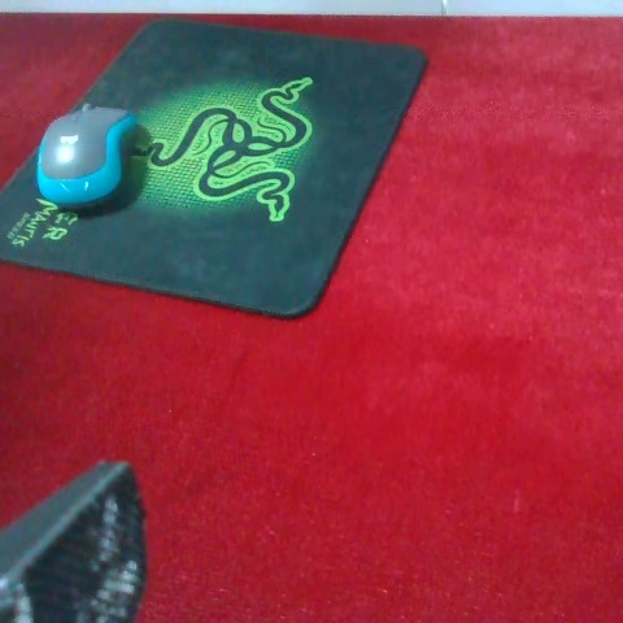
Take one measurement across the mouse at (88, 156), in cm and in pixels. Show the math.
Physical size: about 5.1 cm
Edges: (40, 143), (124, 166)
Size in the image = sqrt((124 - 40)^2 + (166 - 143)^2) = 87 px
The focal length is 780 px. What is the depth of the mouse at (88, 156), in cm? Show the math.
Distance from the camera = focal length * physical size / size in the image = 780 * 5.1 / 87 = 45.7 cm
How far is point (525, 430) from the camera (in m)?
0.366
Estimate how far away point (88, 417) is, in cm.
39.1
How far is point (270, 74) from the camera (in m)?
0.561
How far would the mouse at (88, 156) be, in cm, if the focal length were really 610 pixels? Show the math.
Distance from the camera = focal length * physical size / size in the image = 610 * 5.1 / 87 = 35.8 cm
